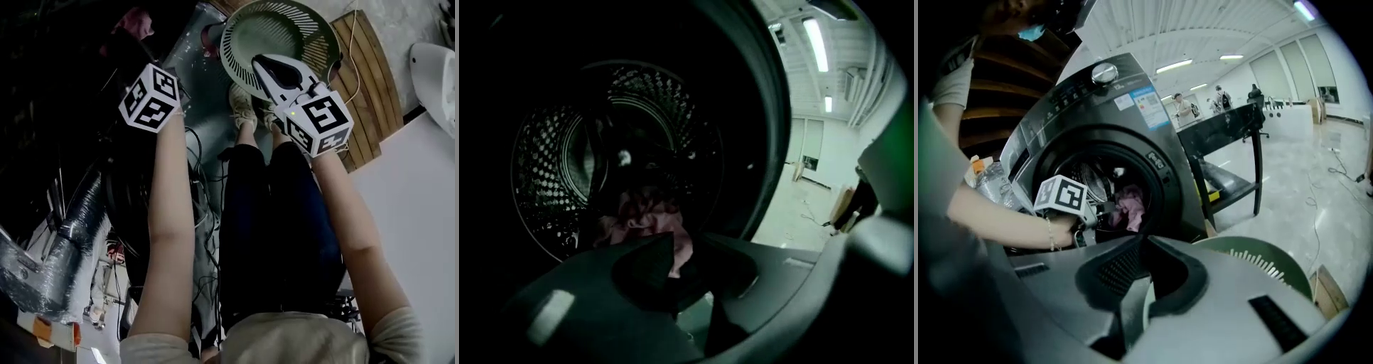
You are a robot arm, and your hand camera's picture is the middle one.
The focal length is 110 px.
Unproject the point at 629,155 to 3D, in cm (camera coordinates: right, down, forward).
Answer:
(-23.8, -10.9, 43.9)

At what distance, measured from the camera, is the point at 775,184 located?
0.613ft

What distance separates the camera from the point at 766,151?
0.120 meters

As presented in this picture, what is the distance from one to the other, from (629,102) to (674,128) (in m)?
0.231

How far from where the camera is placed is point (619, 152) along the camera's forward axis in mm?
405

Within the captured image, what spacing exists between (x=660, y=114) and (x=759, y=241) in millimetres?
1349

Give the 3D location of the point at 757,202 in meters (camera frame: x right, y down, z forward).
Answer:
(0.127, 0.038, 0.161)

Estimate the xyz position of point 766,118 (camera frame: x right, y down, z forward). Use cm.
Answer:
(9.7, -7.2, 9.7)

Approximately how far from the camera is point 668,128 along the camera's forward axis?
484 millimetres

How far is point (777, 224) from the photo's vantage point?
1064mm

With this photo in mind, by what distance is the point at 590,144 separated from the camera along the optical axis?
30.9 centimetres

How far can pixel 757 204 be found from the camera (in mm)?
162

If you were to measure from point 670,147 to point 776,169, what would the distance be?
0.469 metres

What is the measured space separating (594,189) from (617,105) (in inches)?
14.13

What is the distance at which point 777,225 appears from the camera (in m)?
1.039

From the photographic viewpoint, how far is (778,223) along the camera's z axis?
107.5 centimetres

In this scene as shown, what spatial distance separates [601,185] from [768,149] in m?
0.530
